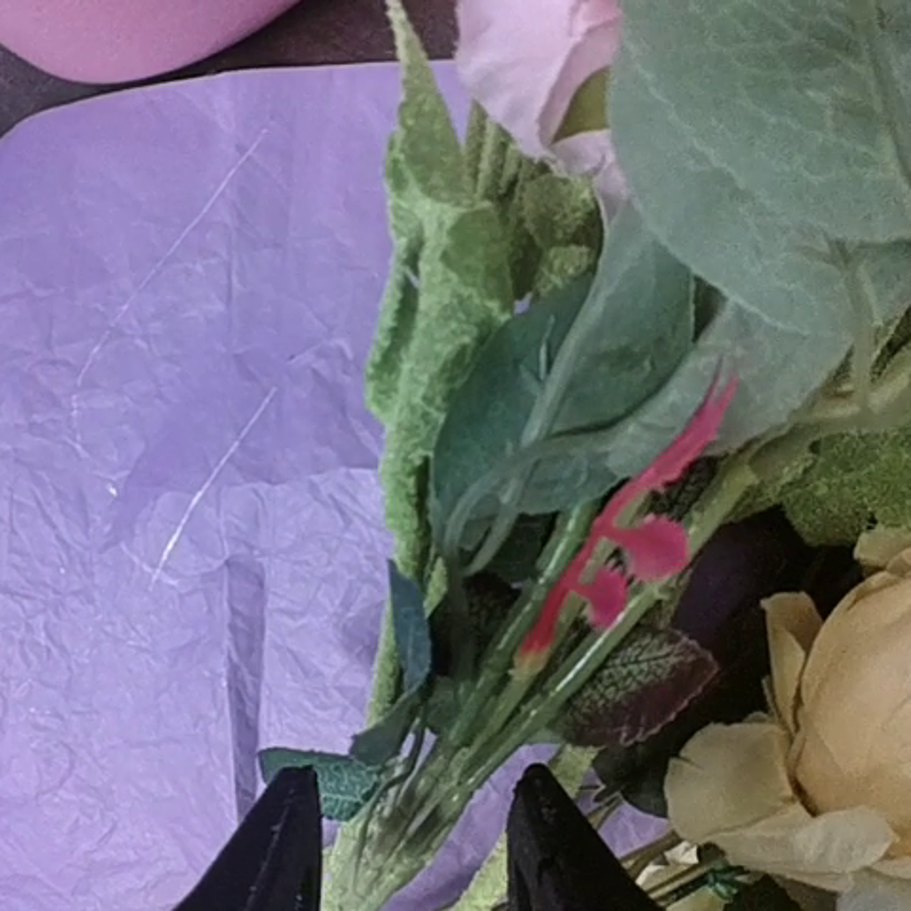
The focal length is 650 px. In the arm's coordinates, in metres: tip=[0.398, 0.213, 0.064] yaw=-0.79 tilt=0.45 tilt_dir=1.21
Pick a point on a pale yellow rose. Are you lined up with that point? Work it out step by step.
Pale yellow rose: at (858, 792)
Spot straight below the gripper: (417, 784)
Offset right in the picture ≈ 0.064 m
Offset up in the picture ≈ 0.008 m
Picture right, in the arm's axes = (cos(yaw), sin(yaw)) = (cos(-0.79), sin(-0.79)) = (0.704, -0.710)
Picture up, in the arm's axes = (-sin(yaw), cos(yaw)) = (0.710, 0.704)
Move = offset right · picture right + offset up · picture up = 0.064 · (0.704, -0.710) + 0.008 · (0.710, 0.704) = (0.051, -0.040) m
New position = tip + move = (0.398, 0.213) + (0.051, -0.040) = (0.449, 0.173) m
Length of the move = √(0.051² + (-0.040)²) = 0.065 m
Lined up (within 0.02 m)? 0.065 ≥ 0.02, so no
